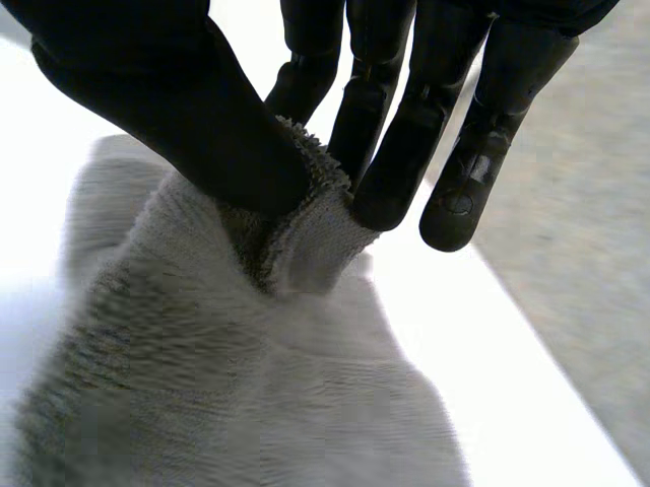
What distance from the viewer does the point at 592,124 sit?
62.6cm

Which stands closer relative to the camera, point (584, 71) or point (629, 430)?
point (629, 430)

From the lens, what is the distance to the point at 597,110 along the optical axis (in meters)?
0.627

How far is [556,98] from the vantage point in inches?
26.77

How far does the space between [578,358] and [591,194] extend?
0.804 feet

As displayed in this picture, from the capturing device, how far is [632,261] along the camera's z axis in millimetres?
541

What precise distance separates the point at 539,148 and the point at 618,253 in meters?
0.218

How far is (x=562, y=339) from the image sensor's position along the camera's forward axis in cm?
57.7

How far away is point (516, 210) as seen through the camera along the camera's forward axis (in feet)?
2.228

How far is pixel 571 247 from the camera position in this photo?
1.975 ft

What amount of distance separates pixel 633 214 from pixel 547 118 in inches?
8.69

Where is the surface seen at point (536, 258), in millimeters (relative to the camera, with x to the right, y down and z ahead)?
(343, 29, 634)

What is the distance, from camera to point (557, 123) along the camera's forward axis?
66.8 centimetres

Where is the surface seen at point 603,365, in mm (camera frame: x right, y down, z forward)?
(380, 169, 533)

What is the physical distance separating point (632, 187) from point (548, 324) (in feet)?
0.748
